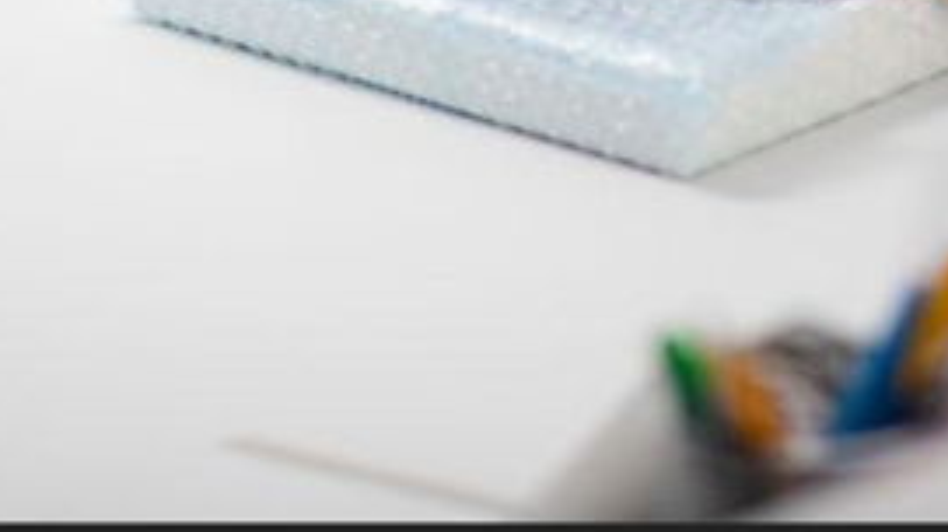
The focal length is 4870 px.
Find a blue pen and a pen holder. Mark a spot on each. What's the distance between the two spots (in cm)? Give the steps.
Blue pen: at (879, 372), depth ≈ 144.5 cm
Pen holder: at (718, 463), depth ≈ 145.6 cm
Gap in the image plane ≈ 5.6 cm
Depth gap = 145.6 - 144.5 = 1.1 cm
Straight-line distance = sqrt(gap in the image plane^2 + depth gap^2) = sqrt(5.6^2 + 1.1^2) = 5.7 cm
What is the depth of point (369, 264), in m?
1.616
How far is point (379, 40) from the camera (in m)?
1.717
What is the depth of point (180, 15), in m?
1.776
